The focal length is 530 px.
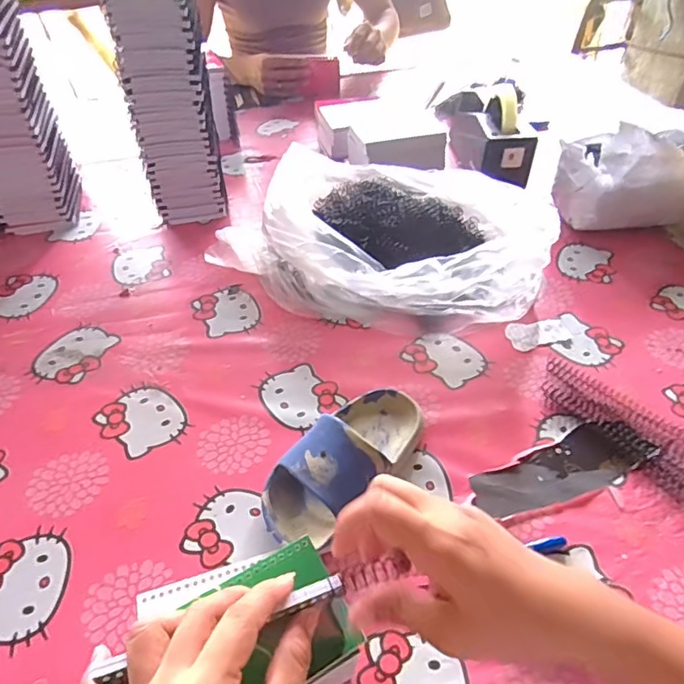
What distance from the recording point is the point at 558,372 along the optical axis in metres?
0.566

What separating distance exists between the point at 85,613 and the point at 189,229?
509 millimetres

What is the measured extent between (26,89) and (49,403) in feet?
1.333

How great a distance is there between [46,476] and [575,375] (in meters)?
0.522

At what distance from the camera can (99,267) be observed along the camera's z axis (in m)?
0.692

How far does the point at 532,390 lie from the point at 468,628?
0.328 m

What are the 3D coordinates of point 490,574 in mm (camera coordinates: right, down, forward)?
(72, 113, 265)

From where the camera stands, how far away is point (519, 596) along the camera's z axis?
264mm

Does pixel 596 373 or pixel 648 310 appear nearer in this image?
pixel 596 373

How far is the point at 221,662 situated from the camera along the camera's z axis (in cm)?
24.3

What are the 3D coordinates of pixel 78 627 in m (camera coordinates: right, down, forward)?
(-0.193, 0.209, 0.395)

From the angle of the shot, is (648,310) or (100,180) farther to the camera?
(100,180)

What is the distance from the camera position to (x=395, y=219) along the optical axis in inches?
25.30

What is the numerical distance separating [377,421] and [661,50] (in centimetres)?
216.4

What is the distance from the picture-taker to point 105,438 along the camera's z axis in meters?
0.509

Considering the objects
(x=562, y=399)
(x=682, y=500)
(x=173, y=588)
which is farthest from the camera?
(x=562, y=399)

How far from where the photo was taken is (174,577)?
1.384ft

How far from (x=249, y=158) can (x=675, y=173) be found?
2.127 feet

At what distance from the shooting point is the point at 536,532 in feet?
1.464

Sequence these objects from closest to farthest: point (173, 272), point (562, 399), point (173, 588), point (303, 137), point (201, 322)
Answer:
point (173, 588), point (562, 399), point (201, 322), point (173, 272), point (303, 137)

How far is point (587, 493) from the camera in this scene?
1.552 feet

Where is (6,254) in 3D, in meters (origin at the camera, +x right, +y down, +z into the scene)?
(-0.455, -0.119, 0.712)

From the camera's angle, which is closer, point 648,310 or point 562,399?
point 562,399
